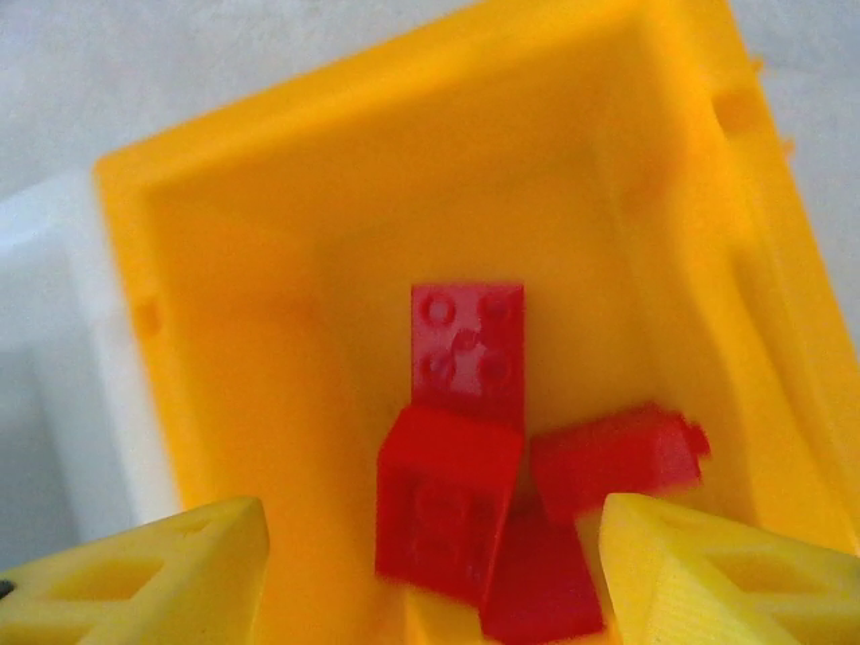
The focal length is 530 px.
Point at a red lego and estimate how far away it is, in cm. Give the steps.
Pixel: (446, 466)
Endpoints: (417, 585), (460, 417)
Span in pixels = √((460 − 417)² + (585 − 417)²) = 173 px
Actual span ≈ 4.4 cm
Distance from the camera = focal length × actual span ÷ span in pixels = 530 × 4.4 ÷ 173 = 13.5 cm
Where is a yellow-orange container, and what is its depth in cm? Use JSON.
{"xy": [583, 151], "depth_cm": 15.5}
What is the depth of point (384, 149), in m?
0.116
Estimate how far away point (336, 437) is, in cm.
15.5
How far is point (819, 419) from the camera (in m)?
0.086
